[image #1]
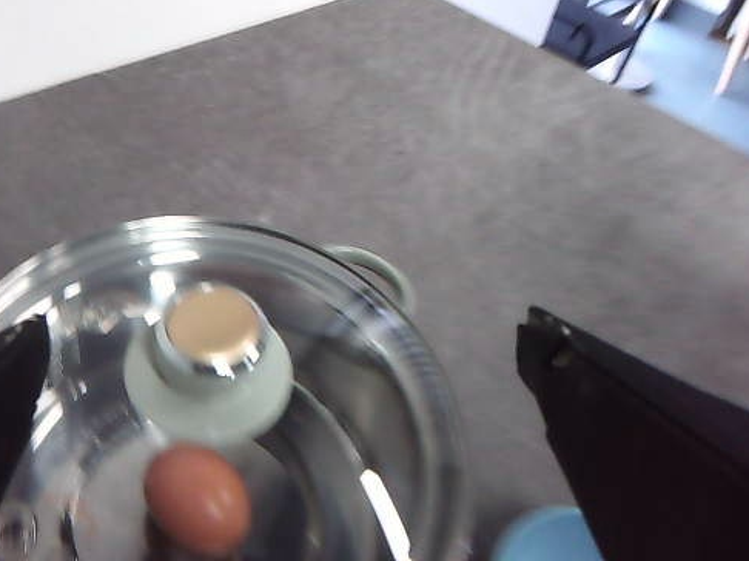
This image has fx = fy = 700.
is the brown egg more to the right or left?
Left
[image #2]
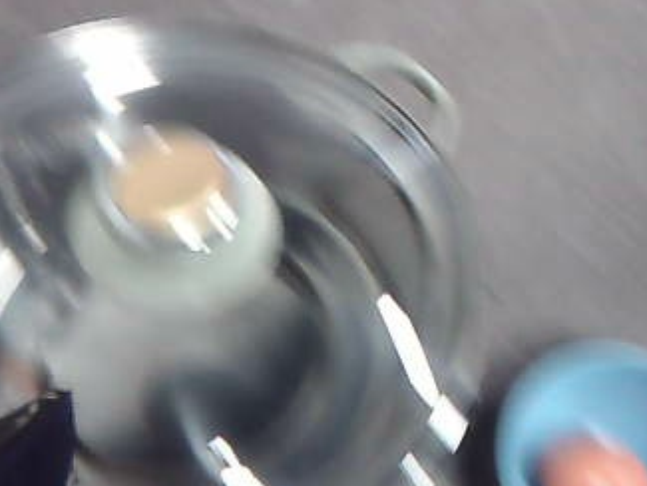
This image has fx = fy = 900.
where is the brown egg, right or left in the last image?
Right
